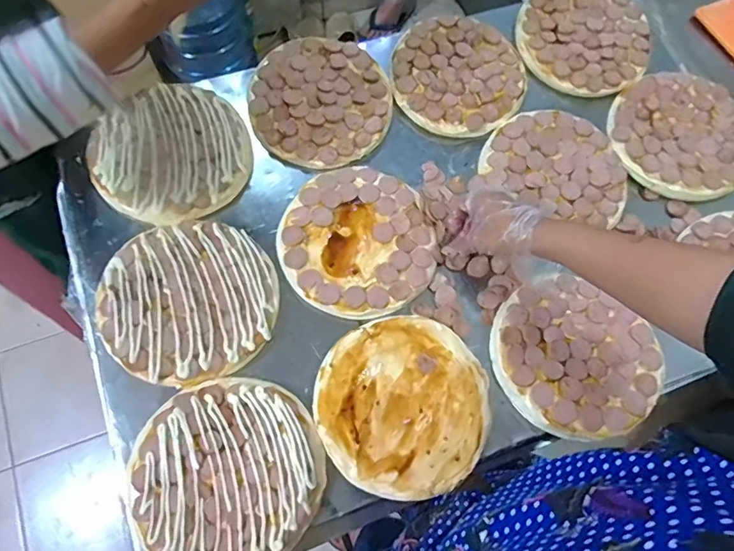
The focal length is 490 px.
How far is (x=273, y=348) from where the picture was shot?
0.596 meters

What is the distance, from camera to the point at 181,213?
2.040 feet

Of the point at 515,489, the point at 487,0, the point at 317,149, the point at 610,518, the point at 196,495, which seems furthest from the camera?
the point at 487,0

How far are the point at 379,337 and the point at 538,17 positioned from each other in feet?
1.829

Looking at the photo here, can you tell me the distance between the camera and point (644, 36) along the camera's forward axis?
756 millimetres

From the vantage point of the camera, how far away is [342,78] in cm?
69.9

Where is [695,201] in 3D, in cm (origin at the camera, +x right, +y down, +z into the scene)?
(45.5, -10.2, 68.2)

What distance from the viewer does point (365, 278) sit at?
1.991ft

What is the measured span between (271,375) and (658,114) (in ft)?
2.143

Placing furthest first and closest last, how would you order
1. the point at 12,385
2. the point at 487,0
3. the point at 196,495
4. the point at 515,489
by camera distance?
the point at 487,0 → the point at 12,385 → the point at 196,495 → the point at 515,489

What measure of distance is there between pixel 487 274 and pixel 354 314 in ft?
0.607

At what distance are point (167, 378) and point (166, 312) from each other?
2.92 inches

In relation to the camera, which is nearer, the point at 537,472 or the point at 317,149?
the point at 537,472

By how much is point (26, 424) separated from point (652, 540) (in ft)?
5.160

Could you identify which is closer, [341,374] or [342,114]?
[341,374]

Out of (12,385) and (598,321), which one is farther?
(12,385)

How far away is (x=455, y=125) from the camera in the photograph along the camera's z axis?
27.48 inches

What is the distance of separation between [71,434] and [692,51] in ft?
5.550

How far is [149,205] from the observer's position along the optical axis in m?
0.623

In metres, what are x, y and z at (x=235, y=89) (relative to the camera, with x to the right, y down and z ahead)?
(-0.190, -0.268, 0.713)

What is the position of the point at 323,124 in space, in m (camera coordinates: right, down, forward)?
(-0.059, -0.207, 0.675)

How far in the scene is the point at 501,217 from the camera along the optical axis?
55.4 cm

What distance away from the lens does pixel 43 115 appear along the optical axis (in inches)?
16.89
